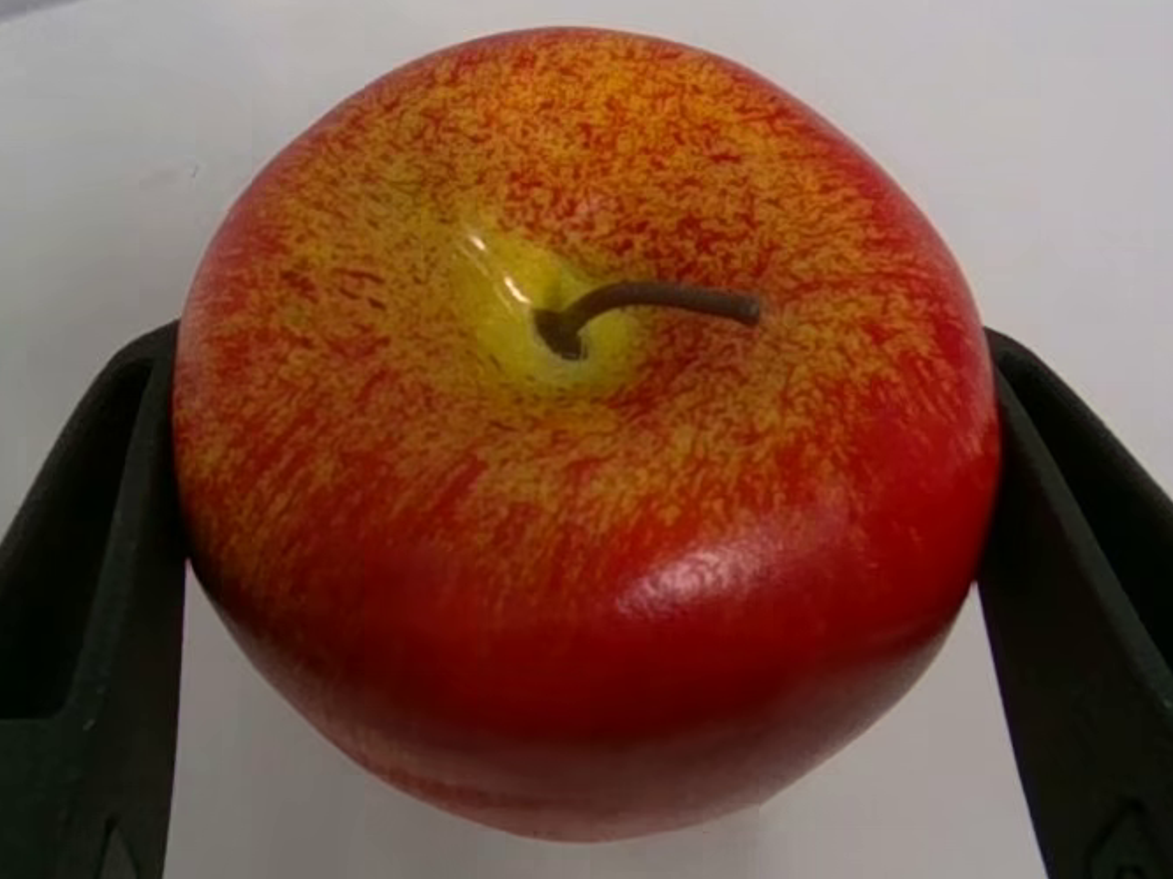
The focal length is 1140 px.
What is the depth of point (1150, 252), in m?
0.21
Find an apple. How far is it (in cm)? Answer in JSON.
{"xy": [590, 453], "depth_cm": 8.4}
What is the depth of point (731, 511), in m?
0.08
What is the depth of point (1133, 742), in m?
0.08
